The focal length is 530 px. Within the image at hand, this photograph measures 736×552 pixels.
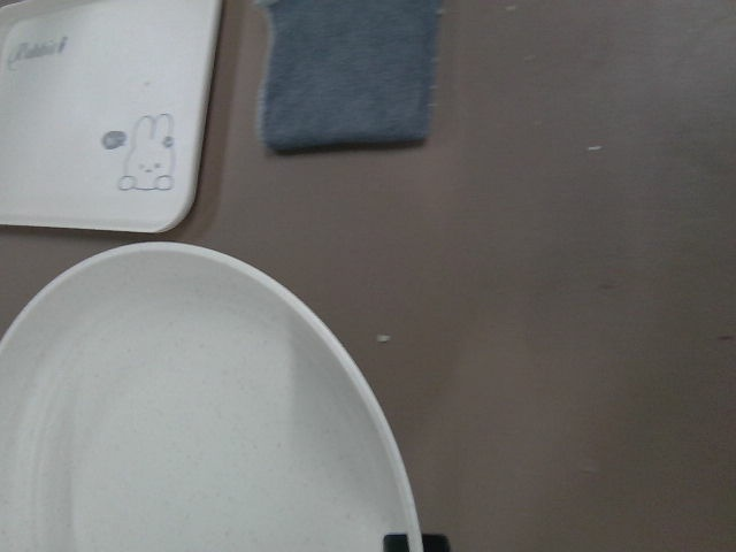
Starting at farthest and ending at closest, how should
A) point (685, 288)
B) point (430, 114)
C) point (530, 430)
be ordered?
point (430, 114)
point (530, 430)
point (685, 288)

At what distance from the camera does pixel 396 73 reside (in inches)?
13.26

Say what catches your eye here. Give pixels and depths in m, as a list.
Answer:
- plate [174, 403]: 0.198 m

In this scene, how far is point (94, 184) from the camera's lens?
454 millimetres

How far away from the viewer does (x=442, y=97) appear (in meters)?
0.331

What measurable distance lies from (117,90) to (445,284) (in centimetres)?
34.3

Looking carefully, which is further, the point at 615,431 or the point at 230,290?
the point at 615,431

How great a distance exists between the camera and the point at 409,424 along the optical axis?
0.311 m

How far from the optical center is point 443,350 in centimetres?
30.9

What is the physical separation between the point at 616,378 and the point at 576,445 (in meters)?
0.040

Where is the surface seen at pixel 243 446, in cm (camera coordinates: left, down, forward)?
(4.5, 6.1, 18.9)

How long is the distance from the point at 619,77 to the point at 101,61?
16.80 inches

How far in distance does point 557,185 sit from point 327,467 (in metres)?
0.200

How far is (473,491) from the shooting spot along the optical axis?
0.953 feet

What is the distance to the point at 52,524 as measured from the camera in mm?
207

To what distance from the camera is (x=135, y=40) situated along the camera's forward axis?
460 millimetres

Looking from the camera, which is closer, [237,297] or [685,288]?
[237,297]

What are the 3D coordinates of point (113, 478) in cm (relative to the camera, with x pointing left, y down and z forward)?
(9.8, 7.9, 20.4)
